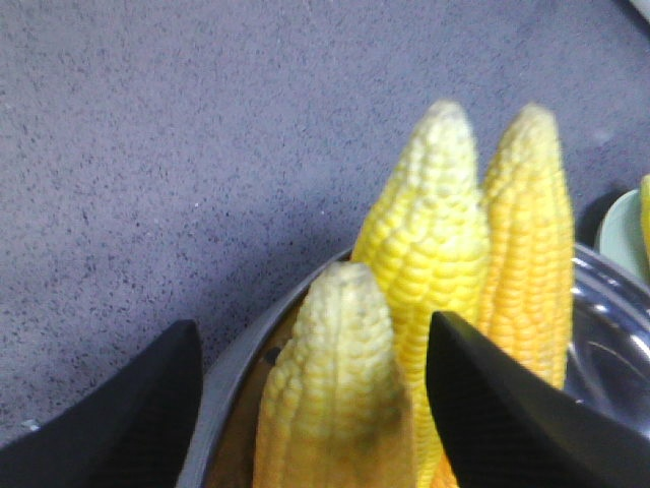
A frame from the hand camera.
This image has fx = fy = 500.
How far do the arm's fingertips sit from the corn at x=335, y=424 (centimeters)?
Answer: Approximately 1.8 cm.
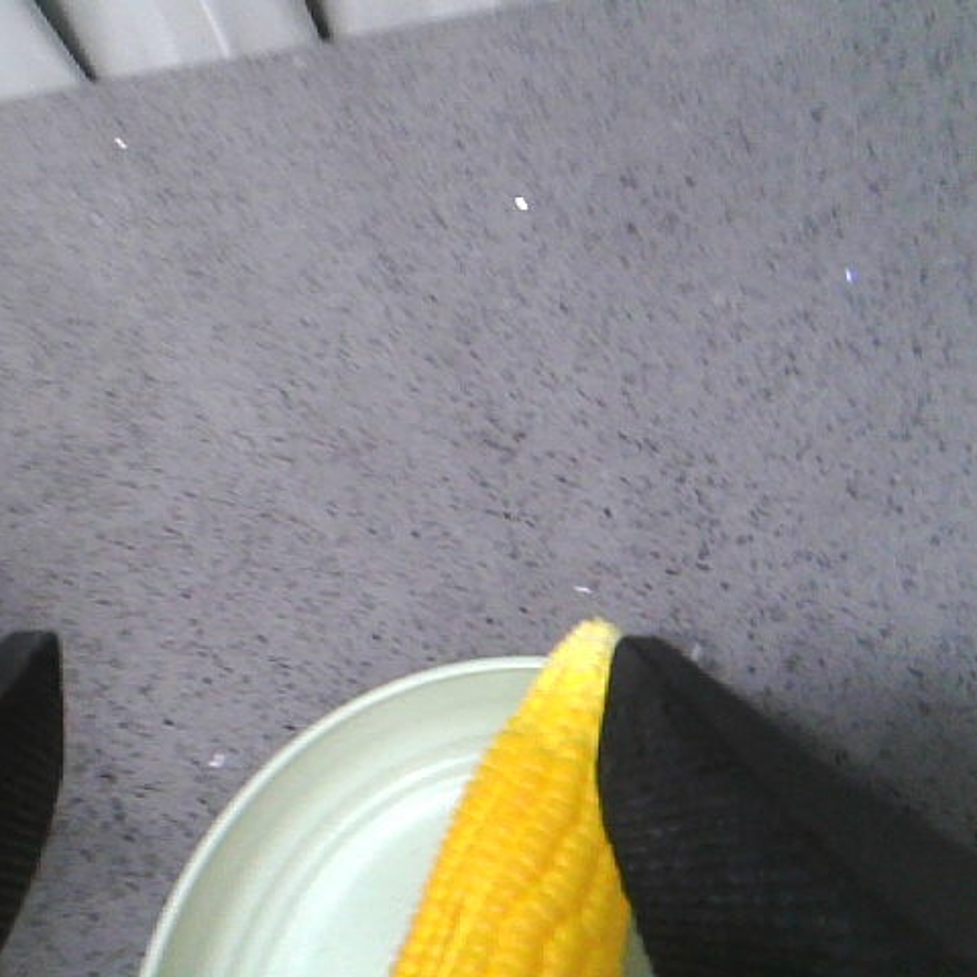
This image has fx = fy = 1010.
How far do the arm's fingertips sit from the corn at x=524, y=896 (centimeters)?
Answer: Approximately 12.5 cm.
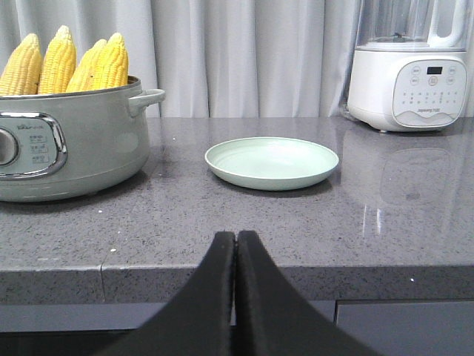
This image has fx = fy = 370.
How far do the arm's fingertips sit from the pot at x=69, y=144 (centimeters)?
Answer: Approximately 36.1 cm.
